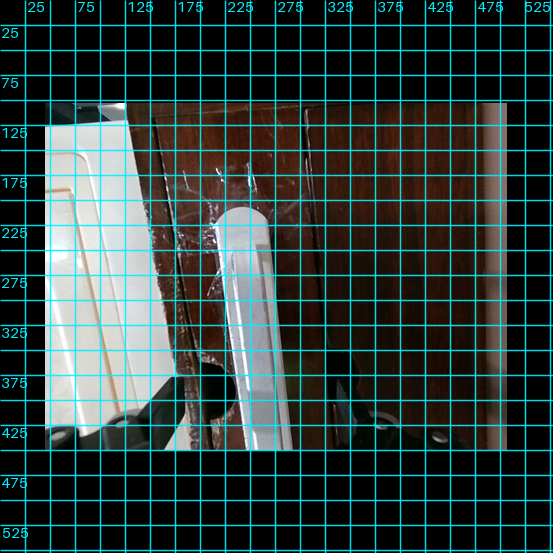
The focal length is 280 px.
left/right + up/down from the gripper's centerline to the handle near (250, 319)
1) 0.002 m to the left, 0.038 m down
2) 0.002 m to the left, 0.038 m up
2)
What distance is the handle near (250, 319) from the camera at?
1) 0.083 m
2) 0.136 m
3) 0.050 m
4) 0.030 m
2)
